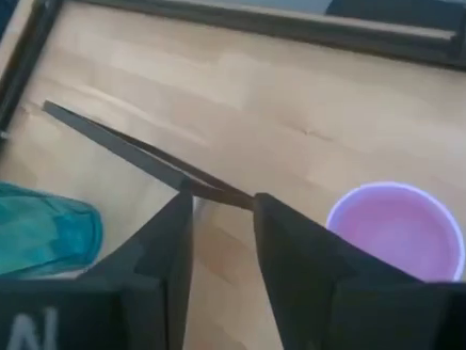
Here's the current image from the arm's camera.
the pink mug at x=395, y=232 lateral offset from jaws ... Right 178 millimeters.
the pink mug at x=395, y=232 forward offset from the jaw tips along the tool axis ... 180 millimeters.
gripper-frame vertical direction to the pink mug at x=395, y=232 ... Down.
